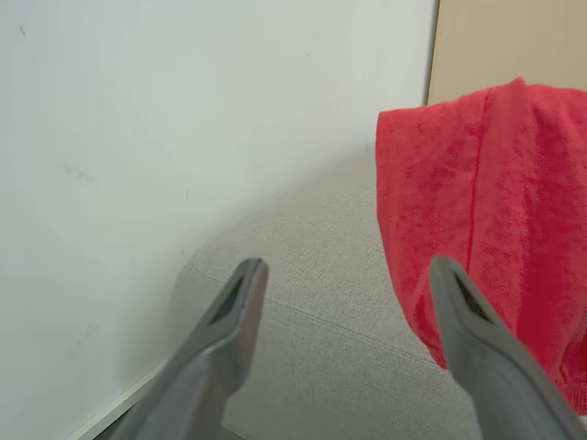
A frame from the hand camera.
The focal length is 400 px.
What depth does the camera see the point at (95, 253) at?
Estimated at 57.6 centimetres.
Is the point at (57, 268) farther from the camera than the point at (322, 371), or is it the other way around?
Probably the point at (57, 268).
how far past the point at (342, 396) is the point at (473, 39), depth-wise
It's 102.7 centimetres deeper.
Checking: how far is the point at (78, 356) from my camera right now?
Around 58.6 centimetres.
The point at (78, 356) to the point at (342, 396), how far?
Roughly 39.7 centimetres in a straight line.
Any idea how far the point at (473, 39) is from the point at (322, 371)?
Around 146.1 centimetres, point to point.
Give the 3D distance separating the point at (95, 253) and the point at (347, 34).
Somewhere around 77.9 centimetres.
What's the distance to the point at (347, 34) from the camera position?
About 100.2 centimetres from the camera.
